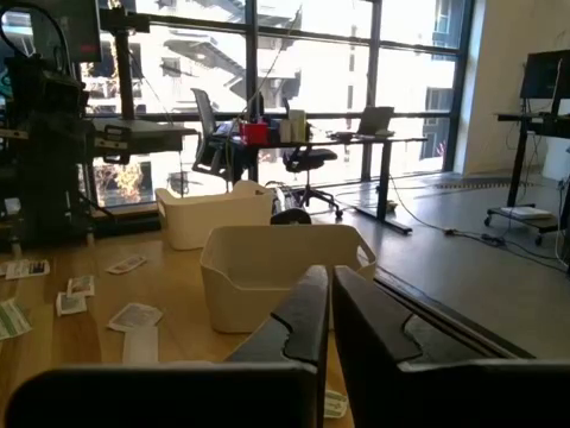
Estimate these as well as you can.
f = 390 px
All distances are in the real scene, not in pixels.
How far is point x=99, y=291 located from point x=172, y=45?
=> 3.329 metres
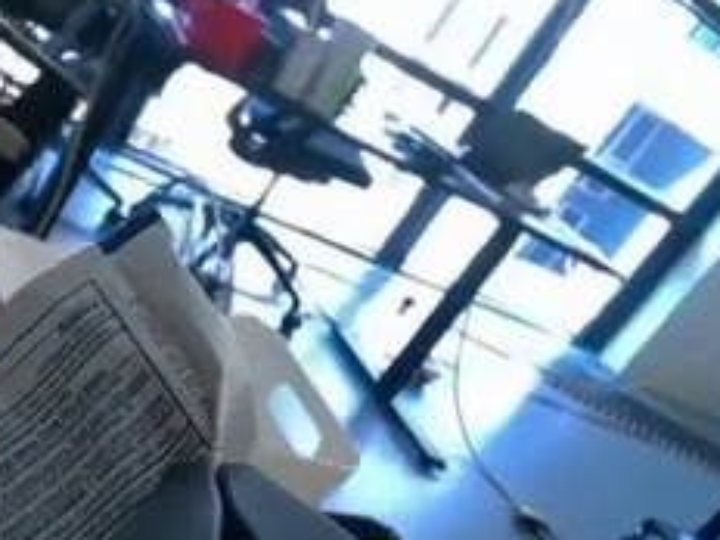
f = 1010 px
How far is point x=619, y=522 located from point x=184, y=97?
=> 2.116 metres
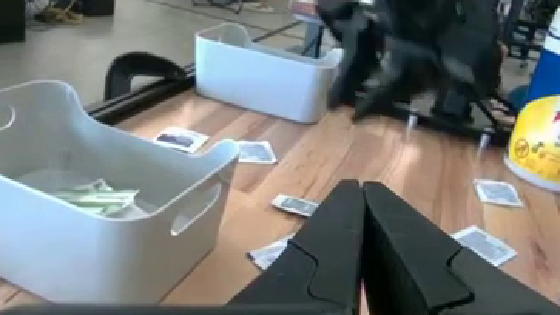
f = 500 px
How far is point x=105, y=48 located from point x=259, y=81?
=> 3.176 metres
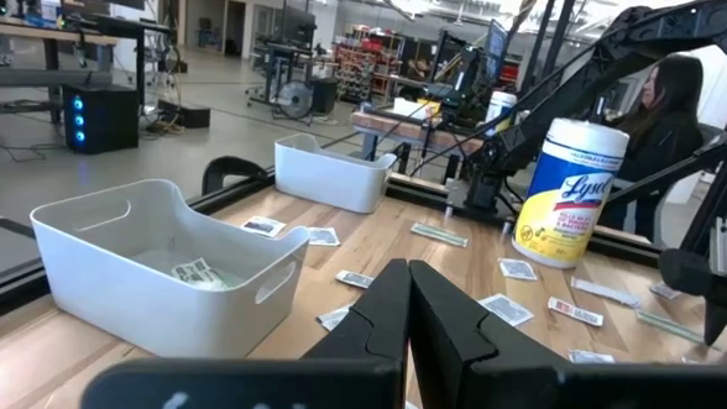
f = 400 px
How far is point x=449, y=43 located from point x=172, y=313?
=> 2.215 metres
